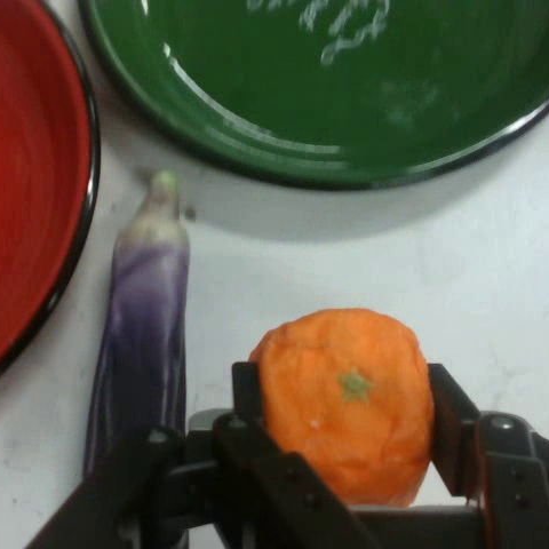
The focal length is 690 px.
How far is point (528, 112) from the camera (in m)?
0.264
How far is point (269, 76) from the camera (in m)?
0.303
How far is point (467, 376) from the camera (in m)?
0.268
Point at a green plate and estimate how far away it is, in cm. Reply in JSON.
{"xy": [326, 94], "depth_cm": 29.9}
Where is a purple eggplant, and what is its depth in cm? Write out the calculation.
Location: (140, 368)
Edge pixels: (106, 321), (183, 328)
Size in pixels = √((183 - 106)² + (328 - 321)²) = 77 px
Real size ≈ 2.8 cm
Distance from the camera = focal length × real size / size in pixels = 690 × 2.8 / 77 = 25.1 cm
